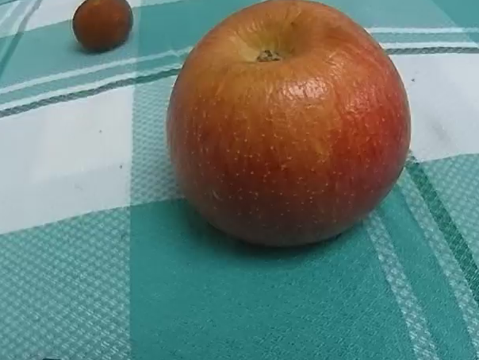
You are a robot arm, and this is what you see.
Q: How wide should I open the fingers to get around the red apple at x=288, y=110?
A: 6.0 centimetres
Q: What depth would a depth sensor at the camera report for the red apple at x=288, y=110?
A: 10.3 centimetres
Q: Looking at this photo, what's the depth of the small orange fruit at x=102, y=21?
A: 21.3 centimetres
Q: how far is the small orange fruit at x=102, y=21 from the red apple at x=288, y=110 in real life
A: 16.0 centimetres
